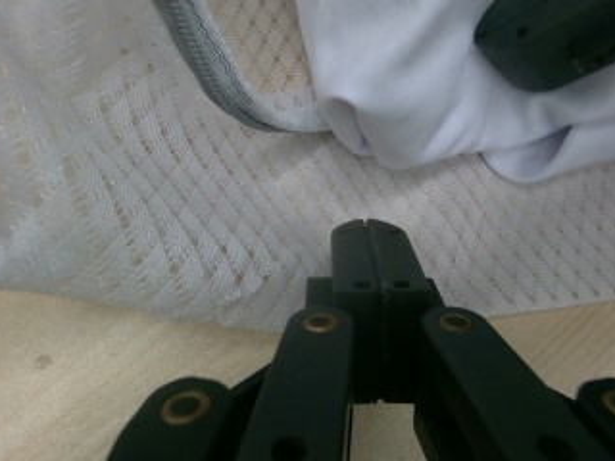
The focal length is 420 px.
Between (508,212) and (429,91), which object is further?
(508,212)

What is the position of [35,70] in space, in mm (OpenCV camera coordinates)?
(-65, -38, 101)

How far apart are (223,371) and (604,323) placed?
0.108m

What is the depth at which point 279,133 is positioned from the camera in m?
0.110

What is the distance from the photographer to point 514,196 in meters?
0.121

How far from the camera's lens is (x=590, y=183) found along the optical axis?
0.126 meters

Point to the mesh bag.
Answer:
(110, 193)

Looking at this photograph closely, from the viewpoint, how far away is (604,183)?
0.127m

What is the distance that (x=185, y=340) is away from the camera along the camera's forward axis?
0.101 meters

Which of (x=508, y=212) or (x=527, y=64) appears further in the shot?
(x=508, y=212)

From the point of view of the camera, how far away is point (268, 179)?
0.108 metres

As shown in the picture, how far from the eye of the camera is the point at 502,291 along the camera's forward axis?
0.370ft

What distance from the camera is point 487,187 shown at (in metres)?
0.120

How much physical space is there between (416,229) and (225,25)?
7.8 centimetres

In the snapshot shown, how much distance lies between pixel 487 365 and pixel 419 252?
0.184ft

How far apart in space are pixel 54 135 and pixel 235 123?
41mm

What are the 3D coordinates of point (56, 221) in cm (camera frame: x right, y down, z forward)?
(-5.4, -0.2, 9.2)
